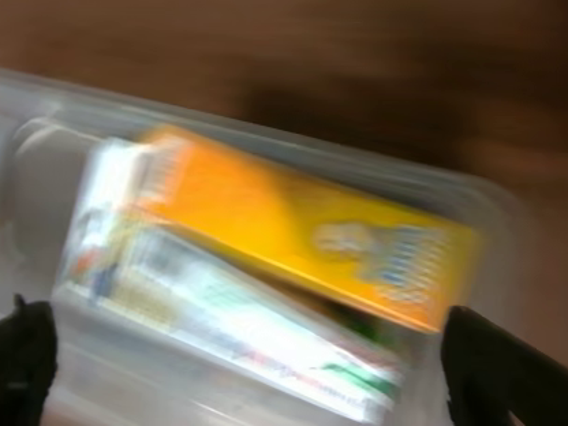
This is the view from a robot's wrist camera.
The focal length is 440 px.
Q1. Would a move to the left bring the gripper in line with the yellow box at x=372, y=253?
A1. No.

Q2. Advance the TCP 4 cm along its approach direction: would it remain short of the yellow box?
A2. Yes.

